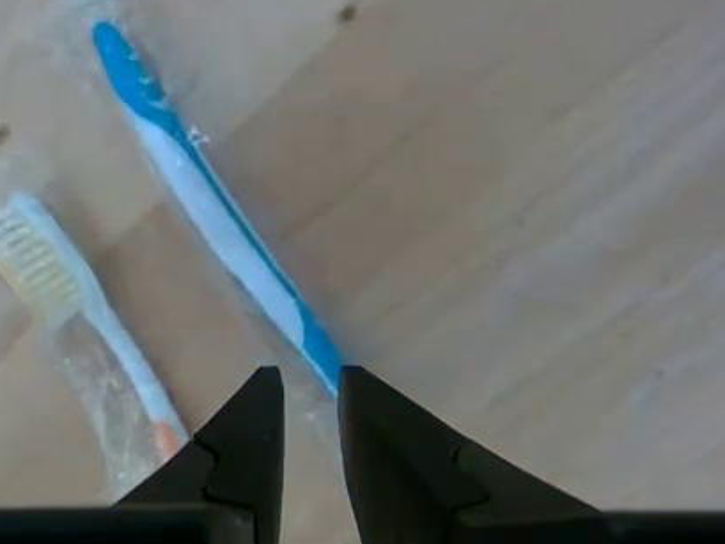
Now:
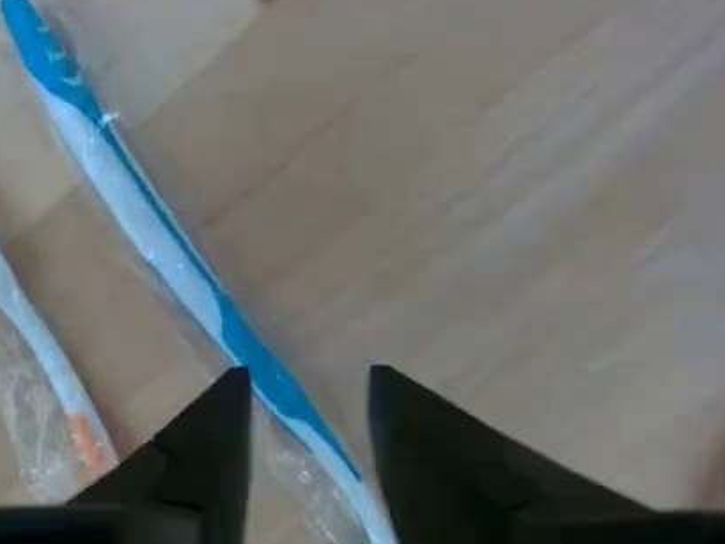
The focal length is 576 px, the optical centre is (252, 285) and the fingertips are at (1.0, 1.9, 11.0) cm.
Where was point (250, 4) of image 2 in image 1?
[328, 24]
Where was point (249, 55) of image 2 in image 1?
[326, 73]
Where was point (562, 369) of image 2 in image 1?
[633, 375]
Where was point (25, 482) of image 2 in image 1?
[112, 486]
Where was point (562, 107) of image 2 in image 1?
[635, 115]
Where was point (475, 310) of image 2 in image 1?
[545, 318]
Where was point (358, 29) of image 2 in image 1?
[434, 44]
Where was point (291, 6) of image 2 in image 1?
[368, 25]
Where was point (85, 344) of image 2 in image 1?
[170, 355]
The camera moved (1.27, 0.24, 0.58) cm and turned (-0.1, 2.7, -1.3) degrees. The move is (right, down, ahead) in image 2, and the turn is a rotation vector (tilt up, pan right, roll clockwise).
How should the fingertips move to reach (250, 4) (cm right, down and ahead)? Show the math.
Match in image 1: (328, 24)
Lens distortion: small
Corrected for the turn = (328, 24) rotated by (0.1, -2.7, 1.3) degrees = (306, 26)
Parallax in x = 306 - 250 = 56 px
Pixels from centre = 306 - 252 = 54 px
Depth = (focal length × move right - pixels from centre × move ahead) / parallax = (576 × 1.27 - 54 × 0.58) / 56 = (731.52 - 31.32) / 56 = 700.2 / 56 = 12.5 cm
Right of the camera = (x - centre x) × depth / focal length = (250 - 252) × 12.5 / 576 = 0.0 cm
Down from the camera = (y - centre y) × depth / focal length = (4 - 285) × 12.5 / 576 = -6.1 cm
From the fingertips = (right, down, depth) - fingertips = (0.0, -6.1, 12.5) - (1.0, 1.9, 11.0) = (-1.0, -8.0, 1.5) cm
Would closing now pinch that exact spot? no
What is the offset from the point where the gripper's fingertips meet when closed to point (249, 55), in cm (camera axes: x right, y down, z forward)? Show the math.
Match in image 1: (326, 73)
Lens distortion: small
Corrected for the turn = (326, 73) rotated by (0.1, -2.7, 1.3) degrees = (303, 74)
Parallax in x = 303 - 249 = 54 px
Pixels from centre = 303 - 252 = 51 px
Depth = (focal length × move right - pixels from centre × move ahead) / parallax = (576 × 1.27 - 51 × 0.58) / 54 = (731.52 - 29.58) / 54 = 701.94 / 54 = 13.0 cm
Right of the camera = (x - centre x) × depth / focal length = (249 - 252) × 13.0 / 576 = -0.1 cm
Down from the camera = (y - centre y) × depth / focal length = (55 - 285) × 13.0 / 576 = -5.2 cm
From the fingertips = (right, down, depth) - fingertips = (-0.1, -5.2, 13.0) - (1.0, 1.9, 11.0) = (-1.1, -7.1, 2.0) cm
Would closing now pinch that exact spot? no
